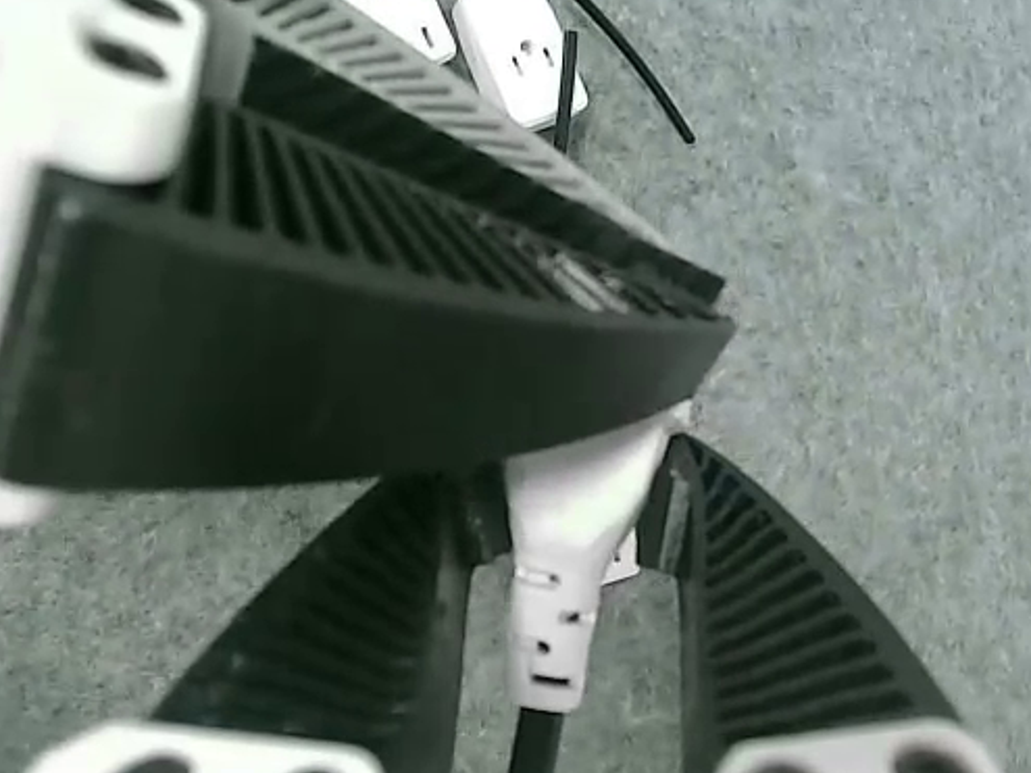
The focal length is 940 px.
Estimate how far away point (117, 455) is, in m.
0.062
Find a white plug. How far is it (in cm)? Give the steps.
Pixel: (511, 36)
Opposite edges: (466, 60), (561, 28)
Span in the image = √((561 − 466)² + (60 − 28)²) = 100 px
True span ≈ 3.4 cm
Depth = focal length × true span ÷ span in the image = 940 × 3.4 ÷ 100 = 32.0 cm
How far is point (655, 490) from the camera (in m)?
0.124
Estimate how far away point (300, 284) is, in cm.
6.6
